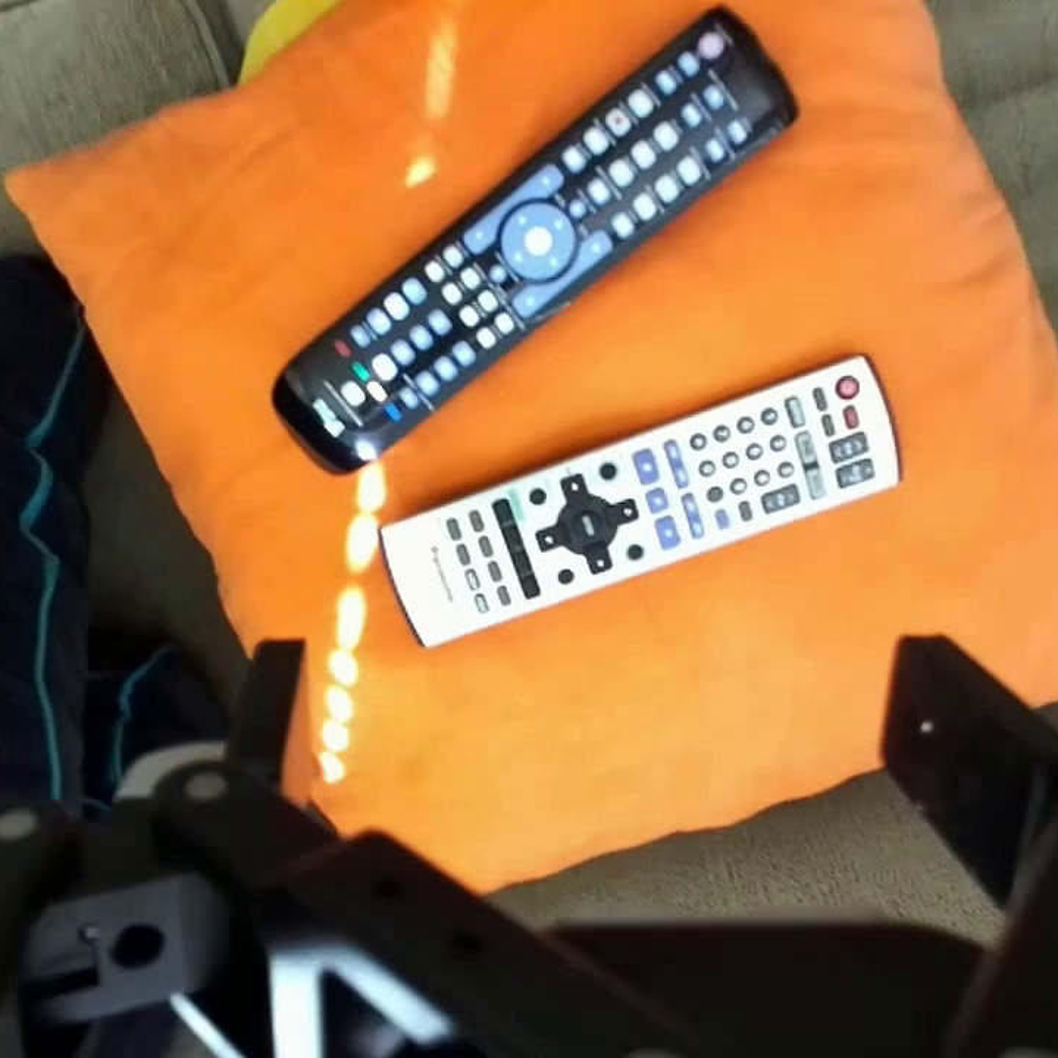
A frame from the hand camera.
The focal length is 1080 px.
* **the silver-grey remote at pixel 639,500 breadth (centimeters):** 5.0
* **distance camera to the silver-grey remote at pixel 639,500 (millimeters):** 400
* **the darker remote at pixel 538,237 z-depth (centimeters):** 37.8
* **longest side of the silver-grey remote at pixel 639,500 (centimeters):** 19.4
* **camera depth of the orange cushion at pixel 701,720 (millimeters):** 427
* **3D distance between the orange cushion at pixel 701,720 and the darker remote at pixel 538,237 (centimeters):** 19.8
